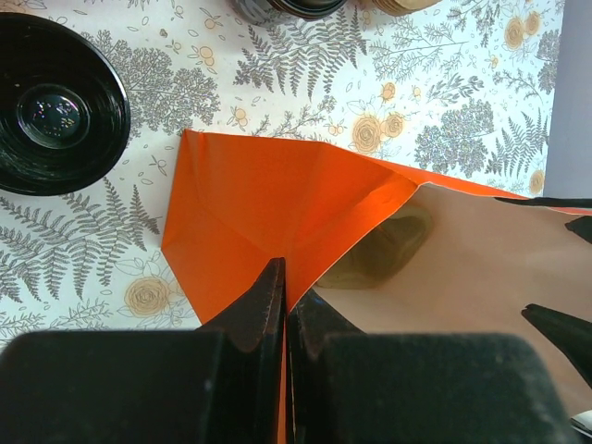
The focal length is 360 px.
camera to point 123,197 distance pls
roughly 0.313m
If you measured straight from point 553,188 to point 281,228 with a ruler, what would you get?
roughly 0.662m
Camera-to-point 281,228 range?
roughly 0.154m
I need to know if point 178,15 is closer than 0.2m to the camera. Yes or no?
no
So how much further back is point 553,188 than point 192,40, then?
roughly 0.312m
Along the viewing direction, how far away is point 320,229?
roughly 0.130m
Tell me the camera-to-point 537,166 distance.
roughly 0.584m
